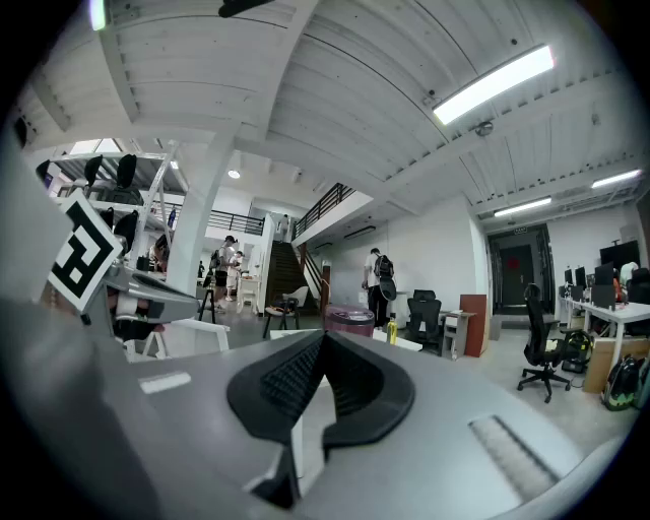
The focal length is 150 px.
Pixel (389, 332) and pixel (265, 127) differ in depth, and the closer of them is pixel (389, 332).
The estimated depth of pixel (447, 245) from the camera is 2.47 meters.
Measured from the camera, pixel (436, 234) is 2.68 meters away.
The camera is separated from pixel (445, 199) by 2.54 meters.
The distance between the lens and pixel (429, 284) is 2.68 meters.
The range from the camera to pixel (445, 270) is 2.45 meters.
